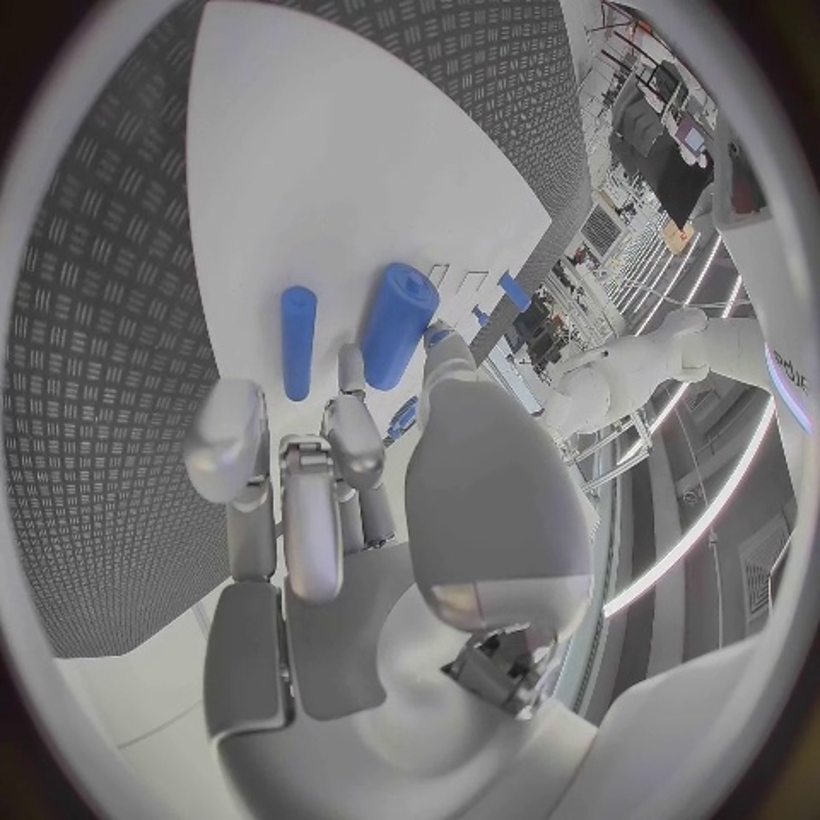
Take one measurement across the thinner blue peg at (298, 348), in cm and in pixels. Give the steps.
Actual size ~ 5.0 cm
Opposite edges: (298, 286), (298, 400)
Size in pixels = 400 - 286 = 114 px
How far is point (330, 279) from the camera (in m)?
0.094
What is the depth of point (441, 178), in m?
0.092
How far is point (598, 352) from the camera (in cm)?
29.9
